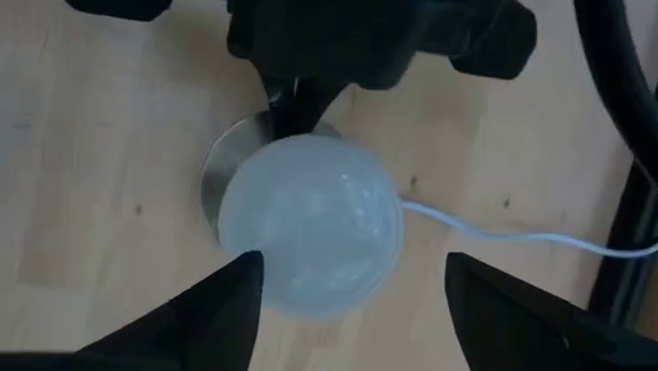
(1) Need the farther of the spot at <235, 357> and the spot at <426, 257> from the camera.
Solution: the spot at <426, 257>
(2) So how far away from us is the spot at <35, 166> in this picture?
Solution: 22.7 cm
(3) Please compute the straight-line distance between the spot at <198, 254> and the spot at <235, 357>.
Solution: 18.0 cm
(4) Estimate how far from the lens the spot at <515, 115> is.
Solution: 28.0 cm
(5) What's the distance between the spot at <97, 304> and the spot at <35, 166>?
Solution: 9.0 cm
(6) What depth would a depth sensor at the camera report for the spot at <408, 103>?
Solution: 26.5 cm
(7) Quick check: how far is the spot at <515, 115> from the spot at <408, 103>?
Solution: 7.7 cm
